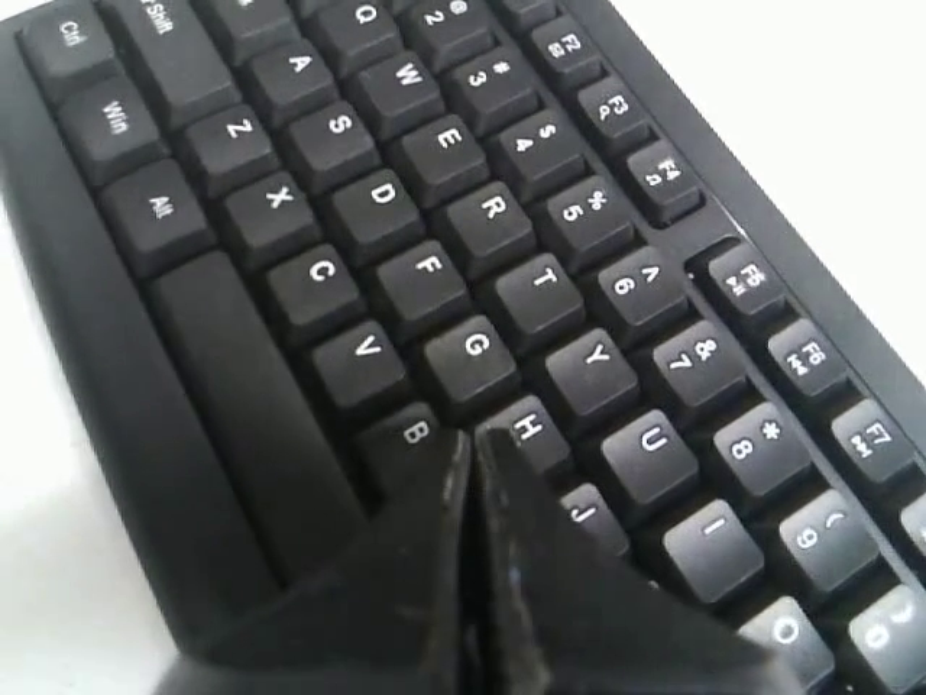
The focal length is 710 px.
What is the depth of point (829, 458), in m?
0.134
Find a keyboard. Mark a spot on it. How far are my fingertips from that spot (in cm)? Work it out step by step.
Where the fingertips would meet: pixel (471, 519), depth ≈ 12.0 cm
Keyboard: pixel (345, 230), depth ≈ 14.5 cm
Ahead = object depth − fingertip depth = 14.5 − 12.0 = 2.5 cm
Right of the fingertips ≈ -2.5 cm
Down from the fingertips ≈ -5.2 cm
Total distance = √(ahead² + right² + down²) = √(2.5² + (-2.5)² + (-5.2)²) = 6.3 cm
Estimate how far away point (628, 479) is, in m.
0.129
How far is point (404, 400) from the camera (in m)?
0.134
